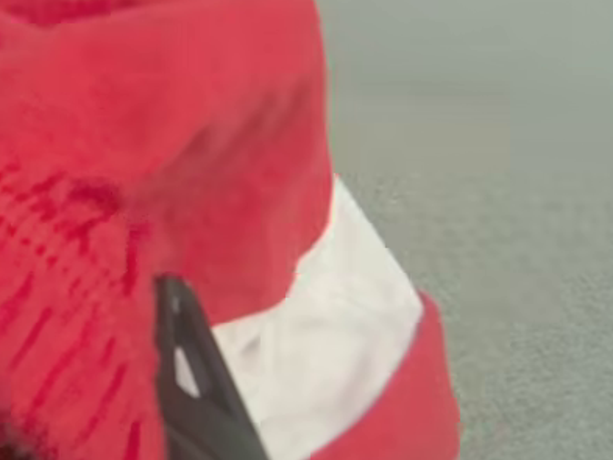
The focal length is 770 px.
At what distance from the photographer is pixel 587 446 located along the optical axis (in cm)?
25.2

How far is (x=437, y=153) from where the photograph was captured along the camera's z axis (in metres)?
0.341

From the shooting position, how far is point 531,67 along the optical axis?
2.988ft

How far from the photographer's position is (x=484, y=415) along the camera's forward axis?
23.6 cm

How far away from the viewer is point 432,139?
0.349m
